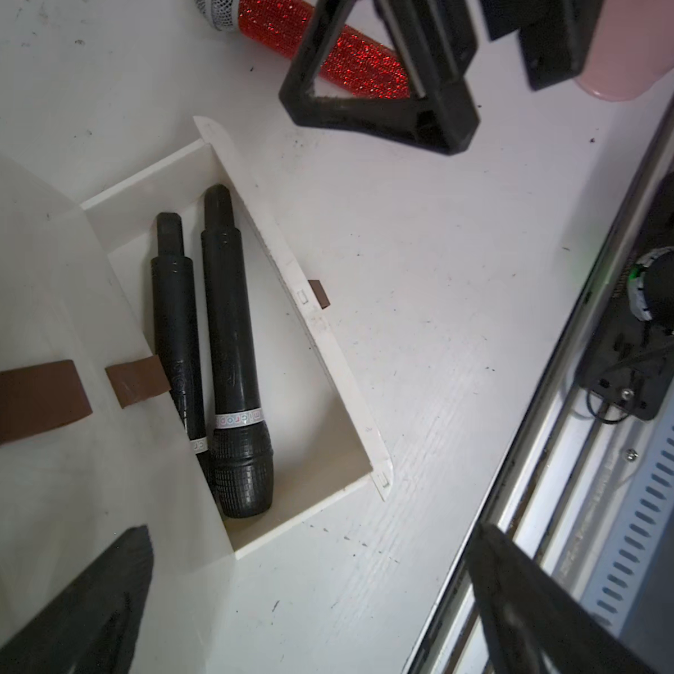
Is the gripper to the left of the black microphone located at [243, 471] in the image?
no
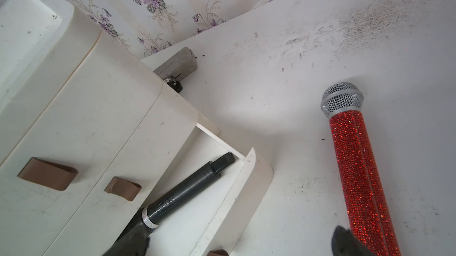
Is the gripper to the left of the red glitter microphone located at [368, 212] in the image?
yes
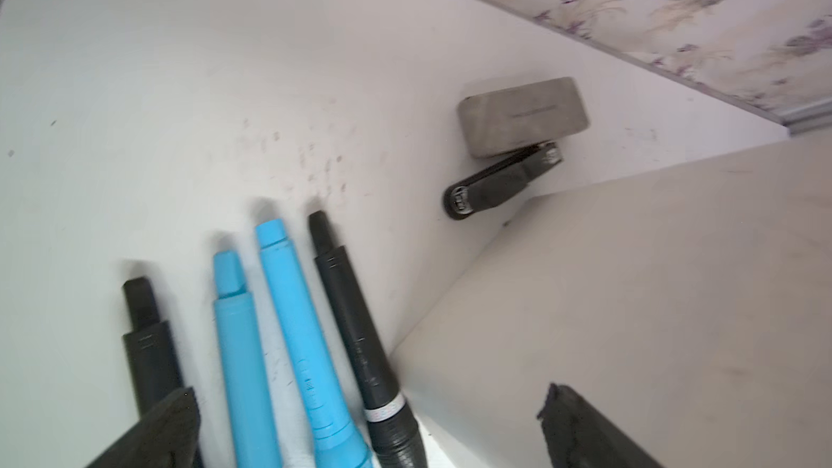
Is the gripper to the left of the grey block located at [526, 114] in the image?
yes
